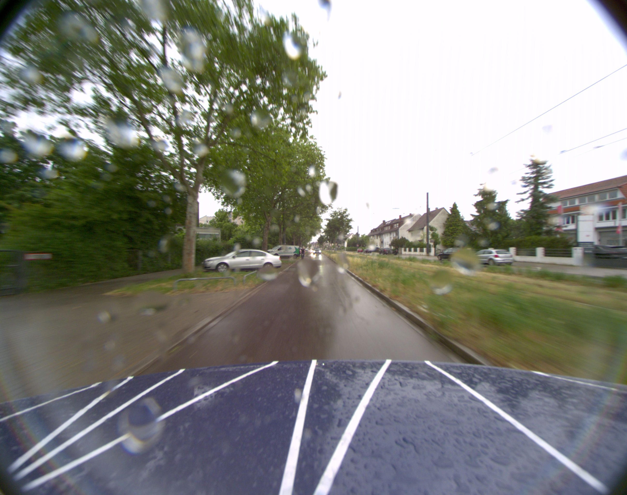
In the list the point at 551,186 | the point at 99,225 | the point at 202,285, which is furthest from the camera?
the point at 551,186

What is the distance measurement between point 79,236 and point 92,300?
396 centimetres

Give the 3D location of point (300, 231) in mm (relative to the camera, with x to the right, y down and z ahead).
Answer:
(-3768, -4698, 56875)

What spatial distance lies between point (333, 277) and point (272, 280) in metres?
3.38

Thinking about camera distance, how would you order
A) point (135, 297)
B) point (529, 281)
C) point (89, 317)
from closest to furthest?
point (89, 317) < point (135, 297) < point (529, 281)

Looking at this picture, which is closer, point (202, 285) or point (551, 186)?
point (202, 285)

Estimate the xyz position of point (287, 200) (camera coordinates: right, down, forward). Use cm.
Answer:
(-320, -585, 2597)

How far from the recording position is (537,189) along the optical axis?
22704mm

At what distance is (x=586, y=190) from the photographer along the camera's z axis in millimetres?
39410

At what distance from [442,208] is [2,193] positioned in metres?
63.4

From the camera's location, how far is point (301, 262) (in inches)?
995

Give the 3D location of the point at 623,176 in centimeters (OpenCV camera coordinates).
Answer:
(4988, -1191, 3554)

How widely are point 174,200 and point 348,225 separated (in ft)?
57.6

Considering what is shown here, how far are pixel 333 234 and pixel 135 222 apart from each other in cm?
3116

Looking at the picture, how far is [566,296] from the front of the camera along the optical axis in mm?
6935

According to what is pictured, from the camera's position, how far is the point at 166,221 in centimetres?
1195

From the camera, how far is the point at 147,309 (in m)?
5.93

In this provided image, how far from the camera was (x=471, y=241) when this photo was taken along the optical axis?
2900 centimetres

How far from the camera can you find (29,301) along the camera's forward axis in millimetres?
6641

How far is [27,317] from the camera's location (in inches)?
200

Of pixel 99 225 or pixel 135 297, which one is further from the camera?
pixel 99 225

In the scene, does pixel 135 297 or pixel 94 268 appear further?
pixel 94 268

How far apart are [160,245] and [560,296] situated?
1754 cm
